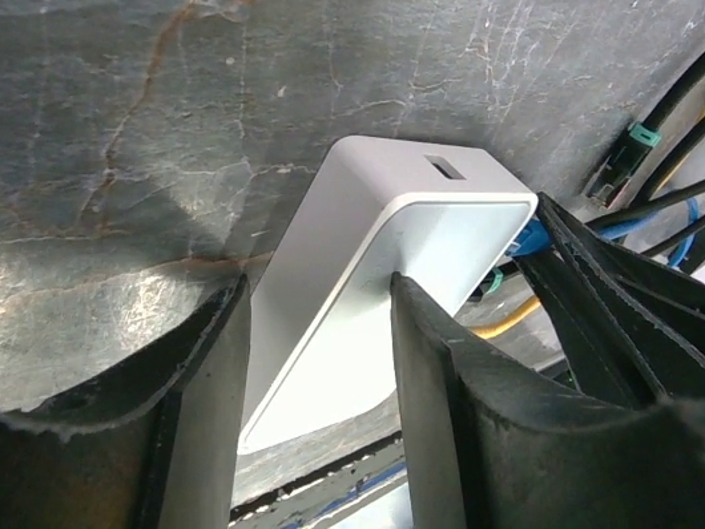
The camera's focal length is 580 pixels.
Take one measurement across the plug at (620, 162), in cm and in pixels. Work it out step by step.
True size: about 4.0 cm
Endpoints: (593, 199), (646, 129)
Apparent size = sqrt((646 - 593)^2 + (199 - 129)^2) = 88 px
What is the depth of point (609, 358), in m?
0.188
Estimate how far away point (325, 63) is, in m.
0.116
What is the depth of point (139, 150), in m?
0.103
